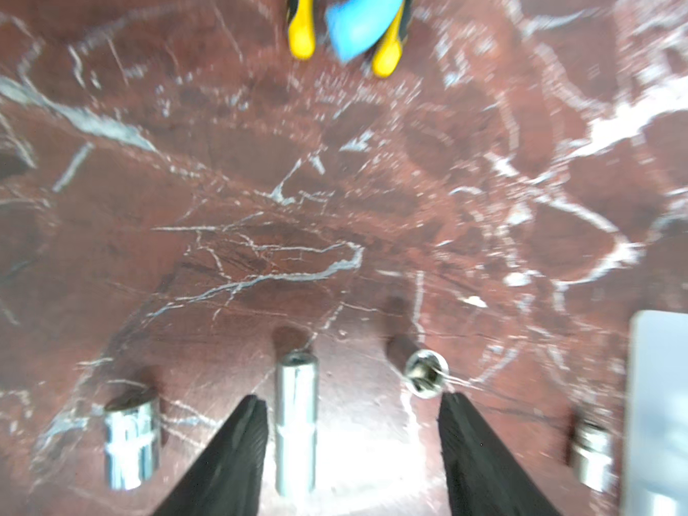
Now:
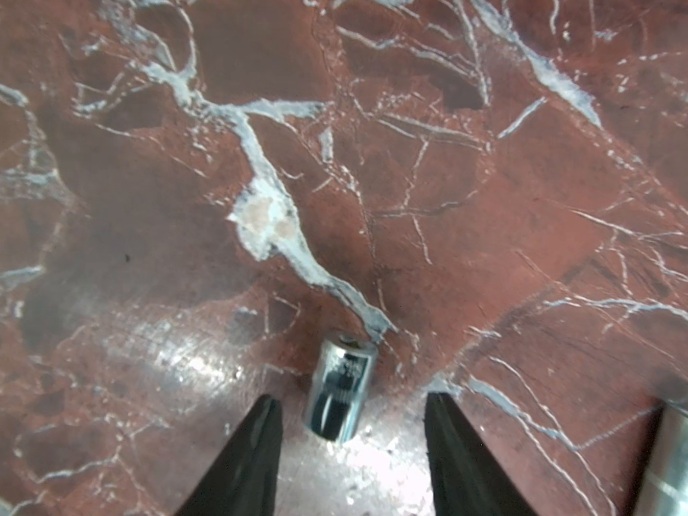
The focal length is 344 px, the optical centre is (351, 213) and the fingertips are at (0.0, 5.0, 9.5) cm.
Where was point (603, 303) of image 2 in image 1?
[206, 295]
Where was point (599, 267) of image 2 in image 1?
[192, 267]
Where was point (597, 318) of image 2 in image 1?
[204, 309]
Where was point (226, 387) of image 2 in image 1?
out of view
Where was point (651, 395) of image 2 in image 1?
[276, 353]
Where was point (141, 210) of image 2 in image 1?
out of view
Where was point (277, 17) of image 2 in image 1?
out of view
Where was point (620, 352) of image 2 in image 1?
[236, 329]
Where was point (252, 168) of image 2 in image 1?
out of view
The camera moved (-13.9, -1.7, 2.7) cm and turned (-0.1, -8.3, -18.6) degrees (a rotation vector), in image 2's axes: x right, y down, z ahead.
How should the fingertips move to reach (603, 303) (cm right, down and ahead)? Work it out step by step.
Same point in image 1: (206, 295)
Lens distortion: small
Corrected for the turn = (206, 295) rotated by (0.1, 8.3, 18.6) degrees = (244, 250)
Parallax in x = 244 − 603 = -359 px
Pixels from centre = 244 − 351 = -107 px
Depth = (focal length × move right − pixels from centre × move ahead) / parallax = (344 × (-13.9) − (-107) × 2.7) / (-359) = (-4781.6 − (-288.9)) / (-359) = -4492.7 / (-359) = 12.5 cm
Right of the camera ≈ 9.2 cm
Down from the camera ≈ 3.1 cm
Offset = (right, down, depth) − fingertips = (9.2, 3.1, 12.5) − (0.0, 5.0, 9.5) = (9.2, -1.9, 3.0) cm
Would closing now pinch that exact spot? no
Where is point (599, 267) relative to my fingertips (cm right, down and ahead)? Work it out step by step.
Same point in image 1: (192, 267)
Lens distortion: small
Corrected for the turn = (192, 267) rotated by (0.1, 8.3, 18.6) degrees = (240, 221)
Parallax in x = 240 − 599 = -359 px
Pixels from centre = 240 − 351 = -111 px
Depth = (focal length × move right − pixels from centre × move ahead) / parallax = (344 × (-13.9) − (-111) × 2.7) / (-359) = (-4781.6 − (-299.7)) / (-359) = -4481.9 / (-359) = 12.5 cm
Right of the camera = (x − centre x) × depth / focal length = (599 − 351) × 12.5 / 344 = 9.0 cm
Down from the camera = (y − centre y) × depth / focal length = (267 − 213) × 12.5 / 344 = 2.0 cm
Offset = (right, down, depth) − fingertips = (9.0, 2.0, 12.5) − (0.0, 5.0, 9.5) = (9.0, -3.0, 3.0) cm
Would closing now pinch that exact spot? no
